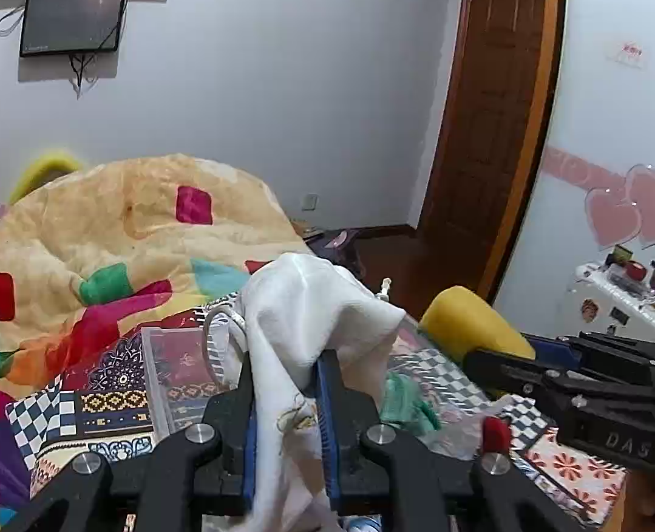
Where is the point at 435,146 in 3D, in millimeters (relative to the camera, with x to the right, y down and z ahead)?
(712, -773, 2273)

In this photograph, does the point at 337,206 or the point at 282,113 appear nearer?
the point at 282,113

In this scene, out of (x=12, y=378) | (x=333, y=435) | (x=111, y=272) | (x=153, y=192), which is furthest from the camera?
(x=153, y=192)

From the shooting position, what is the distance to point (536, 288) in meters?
1.26

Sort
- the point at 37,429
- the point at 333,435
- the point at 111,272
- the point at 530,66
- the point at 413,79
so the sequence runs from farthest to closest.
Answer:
the point at 413,79 > the point at 530,66 > the point at 111,272 > the point at 37,429 > the point at 333,435

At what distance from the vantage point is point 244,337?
111mm

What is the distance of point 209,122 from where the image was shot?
4.910 ft

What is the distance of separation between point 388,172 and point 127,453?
2.22 metres

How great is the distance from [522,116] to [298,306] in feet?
6.91

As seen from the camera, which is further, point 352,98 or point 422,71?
point 422,71

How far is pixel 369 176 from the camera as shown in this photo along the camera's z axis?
218.7 centimetres

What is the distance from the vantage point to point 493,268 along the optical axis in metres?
1.38

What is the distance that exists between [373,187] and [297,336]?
221.0 centimetres

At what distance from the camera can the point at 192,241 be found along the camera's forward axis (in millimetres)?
669

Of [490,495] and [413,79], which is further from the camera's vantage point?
[413,79]

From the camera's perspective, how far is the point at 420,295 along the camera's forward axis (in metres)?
1.89

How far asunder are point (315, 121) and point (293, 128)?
135mm

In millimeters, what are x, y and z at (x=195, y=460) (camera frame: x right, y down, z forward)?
(-26, 40, 66)

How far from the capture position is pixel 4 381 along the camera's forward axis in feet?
1.08

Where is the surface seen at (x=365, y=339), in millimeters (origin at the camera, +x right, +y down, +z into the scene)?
(13, 25, 127)

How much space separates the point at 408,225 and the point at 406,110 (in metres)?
0.81

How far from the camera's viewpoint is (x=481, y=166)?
2.01 meters

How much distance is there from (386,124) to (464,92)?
547 millimetres
